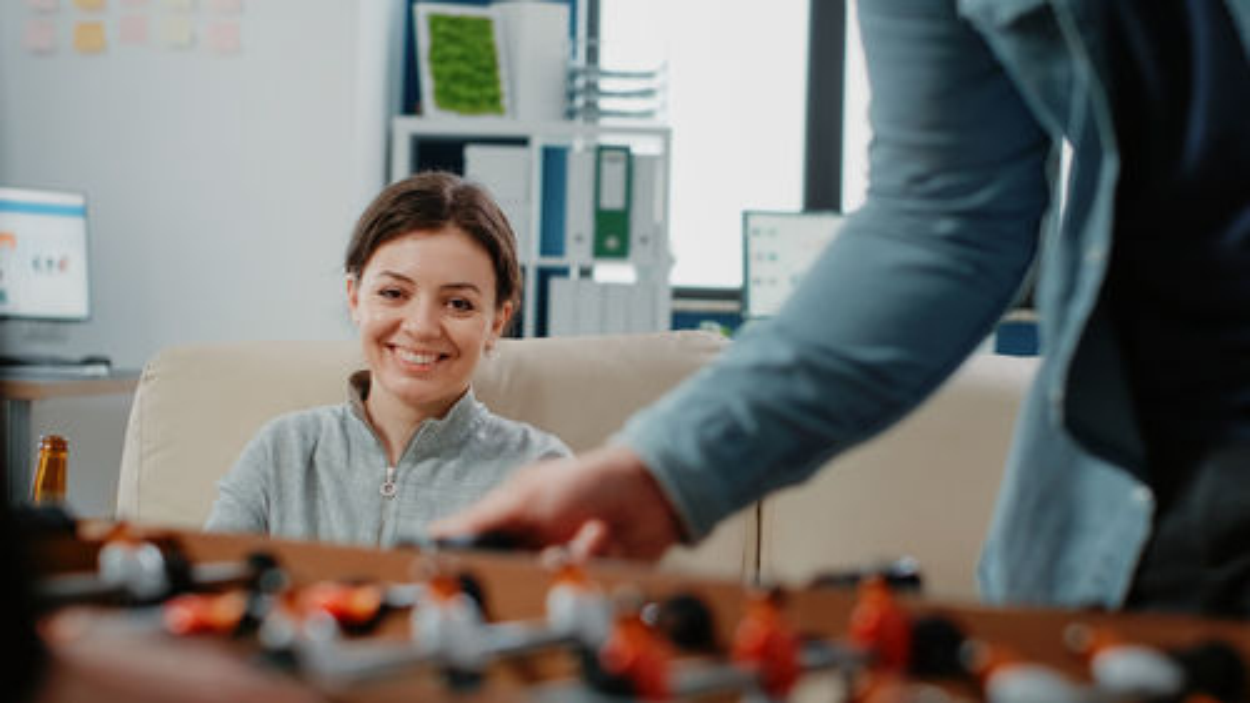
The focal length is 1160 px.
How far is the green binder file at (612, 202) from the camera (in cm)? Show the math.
Endpoints: (614, 145), (611, 259)
True span ≈ 37.0 cm
Apparent span = sqrt((614 - 611)^2 + (259 - 145)^2) = 114 px
Depth = focal length * true span / apparent span = 1160 * 37.0 / 114 = 376.5 cm
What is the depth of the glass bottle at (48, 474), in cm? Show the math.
Endpoints: (52, 434), (48, 504)
True span ≈ 10.2 cm
Apparent span = sqrt((52 - 48)^2 + (504 - 434)^2) = 70 px
Depth = focal length * true span / apparent span = 1160 * 10.2 / 70 = 169.0 cm
